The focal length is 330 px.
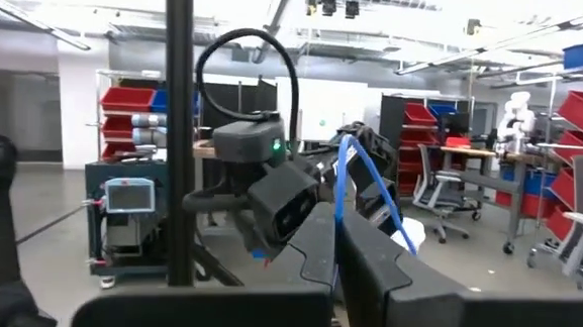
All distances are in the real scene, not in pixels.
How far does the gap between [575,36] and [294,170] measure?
5.69 metres

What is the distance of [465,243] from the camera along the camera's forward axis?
3252 mm

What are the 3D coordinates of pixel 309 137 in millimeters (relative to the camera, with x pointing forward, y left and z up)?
(4887, -277, 385)

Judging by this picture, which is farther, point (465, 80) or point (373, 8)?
point (465, 80)

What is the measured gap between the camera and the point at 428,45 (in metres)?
5.04

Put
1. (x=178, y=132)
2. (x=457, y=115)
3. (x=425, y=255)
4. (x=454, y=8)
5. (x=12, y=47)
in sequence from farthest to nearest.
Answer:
(x=12, y=47)
(x=457, y=115)
(x=454, y=8)
(x=425, y=255)
(x=178, y=132)

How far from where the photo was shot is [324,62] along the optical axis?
532.8cm

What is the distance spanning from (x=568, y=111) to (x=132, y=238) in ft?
11.57

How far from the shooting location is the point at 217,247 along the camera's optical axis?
293.4cm

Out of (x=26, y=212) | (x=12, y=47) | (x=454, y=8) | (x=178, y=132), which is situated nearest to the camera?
(x=178, y=132)

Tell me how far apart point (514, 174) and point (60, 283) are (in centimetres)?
393.2

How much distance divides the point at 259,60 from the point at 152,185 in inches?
137.51

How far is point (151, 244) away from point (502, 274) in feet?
9.24

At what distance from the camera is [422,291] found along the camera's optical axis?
5.6cm

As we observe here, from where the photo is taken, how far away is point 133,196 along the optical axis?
2.15 meters

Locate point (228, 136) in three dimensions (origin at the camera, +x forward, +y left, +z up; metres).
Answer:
(0.299, 0.056, 0.024)

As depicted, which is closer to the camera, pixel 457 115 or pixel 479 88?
pixel 457 115

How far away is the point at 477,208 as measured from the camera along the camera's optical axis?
398.9 centimetres

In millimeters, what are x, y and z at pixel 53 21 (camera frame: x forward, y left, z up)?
(4543, 3243, 1934)

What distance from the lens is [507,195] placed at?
324.0cm

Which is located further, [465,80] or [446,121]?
[465,80]

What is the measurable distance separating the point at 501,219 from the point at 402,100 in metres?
2.04

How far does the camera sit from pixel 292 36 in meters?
4.95
